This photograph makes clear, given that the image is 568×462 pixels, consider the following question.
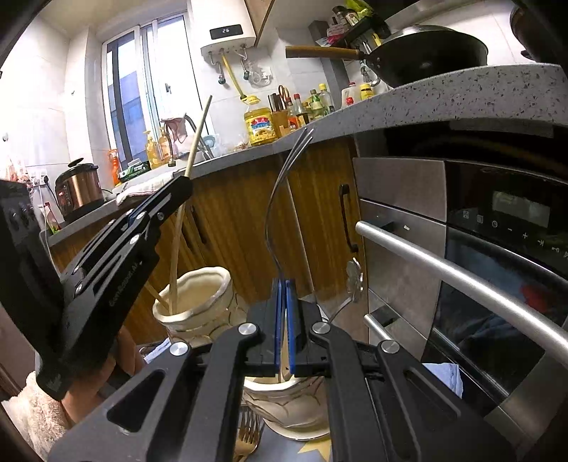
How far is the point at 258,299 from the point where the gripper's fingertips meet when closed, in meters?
0.865

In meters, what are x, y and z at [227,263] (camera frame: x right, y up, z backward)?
(-0.218, -0.122, -0.861)

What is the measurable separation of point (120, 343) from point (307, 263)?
889 millimetres

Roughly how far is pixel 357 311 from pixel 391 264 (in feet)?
0.784

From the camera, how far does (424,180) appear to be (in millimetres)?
219

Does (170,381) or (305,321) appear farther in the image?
(305,321)

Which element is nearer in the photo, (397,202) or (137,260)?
(137,260)

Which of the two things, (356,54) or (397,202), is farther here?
(356,54)

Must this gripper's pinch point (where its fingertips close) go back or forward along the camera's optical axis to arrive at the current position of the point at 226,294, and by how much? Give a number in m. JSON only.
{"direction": "forward", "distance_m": 0.041}

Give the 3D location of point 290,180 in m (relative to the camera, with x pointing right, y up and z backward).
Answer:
(0.033, 0.196, -0.788)

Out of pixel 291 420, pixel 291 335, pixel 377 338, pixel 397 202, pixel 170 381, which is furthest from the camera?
pixel 377 338

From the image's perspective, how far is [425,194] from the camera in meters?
0.225

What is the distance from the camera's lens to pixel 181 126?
0.954m

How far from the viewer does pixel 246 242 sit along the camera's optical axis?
858 millimetres

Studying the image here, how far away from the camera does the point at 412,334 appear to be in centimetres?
31.9

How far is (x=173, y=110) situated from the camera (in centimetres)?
120.9

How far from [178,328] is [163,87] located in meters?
1.661

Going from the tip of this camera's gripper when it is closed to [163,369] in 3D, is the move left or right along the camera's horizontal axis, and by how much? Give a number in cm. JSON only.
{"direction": "left", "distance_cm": 4.0}

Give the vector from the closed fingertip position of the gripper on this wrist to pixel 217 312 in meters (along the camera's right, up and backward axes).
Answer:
(-0.052, -0.026, -0.031)

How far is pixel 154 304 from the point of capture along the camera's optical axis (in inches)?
6.70

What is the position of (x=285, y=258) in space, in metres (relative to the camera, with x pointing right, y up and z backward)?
(0.017, -0.105, -0.924)

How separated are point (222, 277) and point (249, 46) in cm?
147.9

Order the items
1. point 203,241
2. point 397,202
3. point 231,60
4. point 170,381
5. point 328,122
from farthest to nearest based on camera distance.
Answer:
point 231,60, point 203,241, point 328,122, point 397,202, point 170,381

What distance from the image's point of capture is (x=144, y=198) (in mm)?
684

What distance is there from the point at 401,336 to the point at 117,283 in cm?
46.1

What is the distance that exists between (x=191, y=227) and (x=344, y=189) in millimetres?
598

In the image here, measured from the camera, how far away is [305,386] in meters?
0.116
